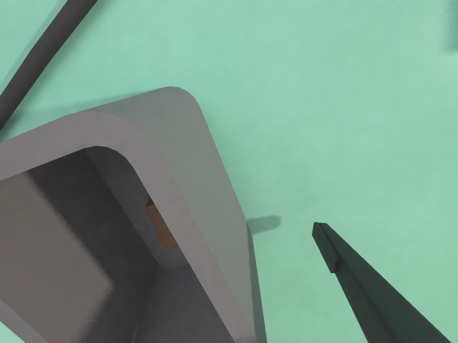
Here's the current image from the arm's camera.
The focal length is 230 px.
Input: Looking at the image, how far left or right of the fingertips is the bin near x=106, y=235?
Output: Left: 36 mm.
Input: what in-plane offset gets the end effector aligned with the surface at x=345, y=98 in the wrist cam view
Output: Right: 63 mm and up: 57 mm.
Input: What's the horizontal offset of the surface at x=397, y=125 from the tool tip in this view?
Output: Right: 88 mm.
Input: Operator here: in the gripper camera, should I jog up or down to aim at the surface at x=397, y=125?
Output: Up.
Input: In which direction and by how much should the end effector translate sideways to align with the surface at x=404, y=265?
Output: Right: 116 mm.
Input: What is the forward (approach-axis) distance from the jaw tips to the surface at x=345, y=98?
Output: ~10 mm.
